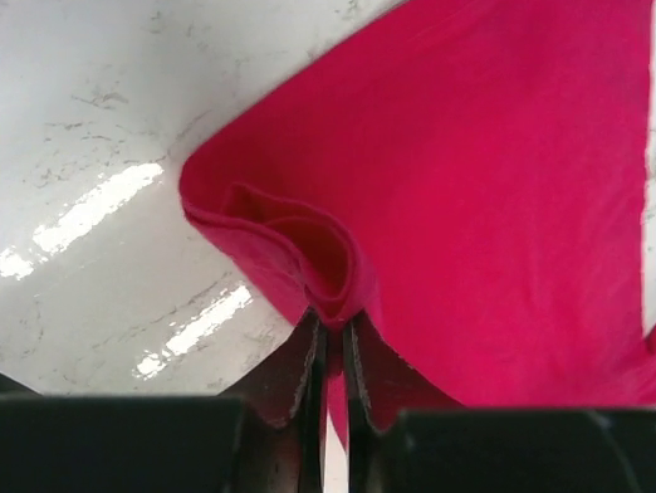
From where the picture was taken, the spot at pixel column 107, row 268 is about 8 in away.
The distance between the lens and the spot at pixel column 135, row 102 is 7 in.
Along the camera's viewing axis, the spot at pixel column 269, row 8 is 7 in out.
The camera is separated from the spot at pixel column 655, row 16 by 11 in.
